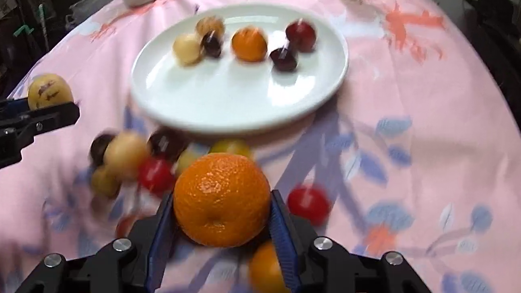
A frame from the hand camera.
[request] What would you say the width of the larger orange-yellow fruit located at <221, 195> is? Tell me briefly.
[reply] Around 0.044 meters, I'd say.
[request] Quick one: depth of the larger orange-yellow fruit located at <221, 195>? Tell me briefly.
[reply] Roughly 0.102 meters from the viewpoint.
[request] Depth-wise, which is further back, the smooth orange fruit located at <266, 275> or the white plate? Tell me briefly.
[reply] My answer is the white plate.
